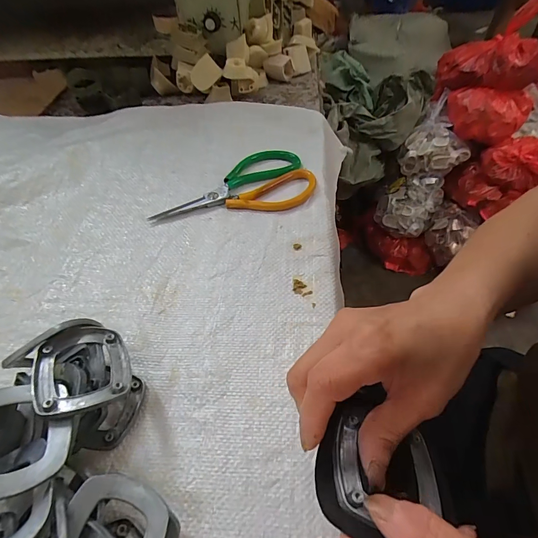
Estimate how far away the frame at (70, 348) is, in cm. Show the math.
Edge pixels: (32, 371), (131, 371)
Real size: about 6.6 cm
Size in the image = 131 - 32 = 99 px
Focal length: about 340 px
Depth = focal length * real size / size in the image = 340 * 6.6 / 99 = 22.7 cm
